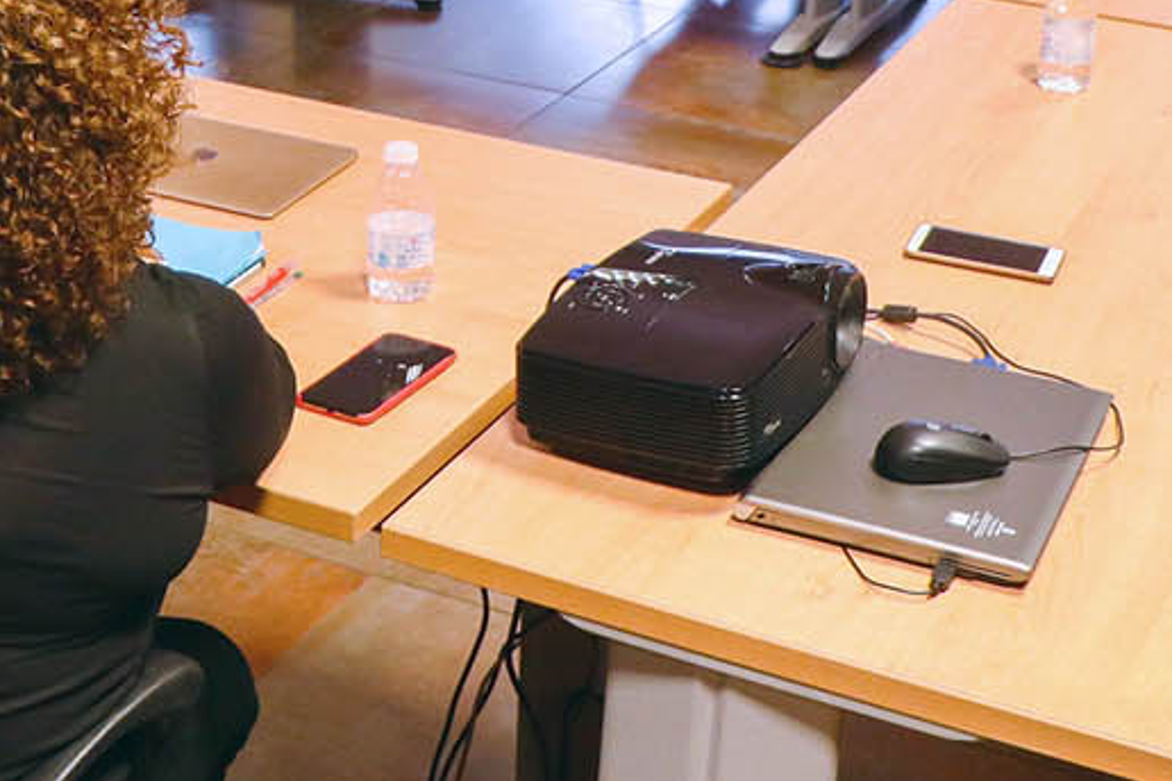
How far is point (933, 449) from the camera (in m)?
2.236
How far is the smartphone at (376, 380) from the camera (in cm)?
244.1
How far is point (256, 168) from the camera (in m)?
2.975
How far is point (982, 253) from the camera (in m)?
2.770
